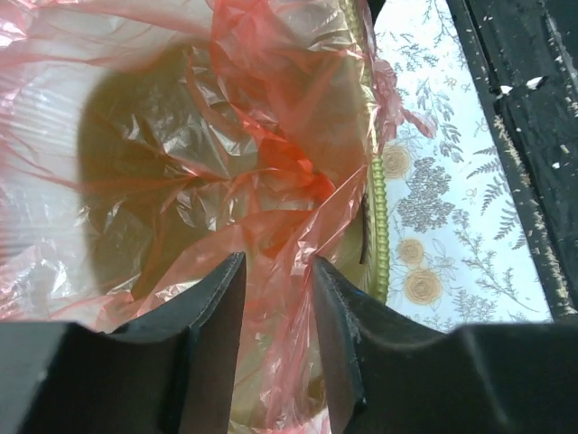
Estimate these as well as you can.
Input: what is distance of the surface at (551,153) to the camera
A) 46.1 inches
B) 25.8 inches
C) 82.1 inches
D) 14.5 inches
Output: D
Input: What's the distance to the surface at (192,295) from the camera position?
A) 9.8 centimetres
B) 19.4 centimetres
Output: A
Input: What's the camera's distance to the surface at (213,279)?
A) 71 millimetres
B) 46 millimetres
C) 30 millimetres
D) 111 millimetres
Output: D
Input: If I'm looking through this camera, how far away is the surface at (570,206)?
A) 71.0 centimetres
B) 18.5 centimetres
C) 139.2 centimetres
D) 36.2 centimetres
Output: D
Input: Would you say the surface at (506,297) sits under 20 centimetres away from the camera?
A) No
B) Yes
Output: A
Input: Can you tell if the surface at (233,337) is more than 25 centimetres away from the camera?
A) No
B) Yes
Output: A
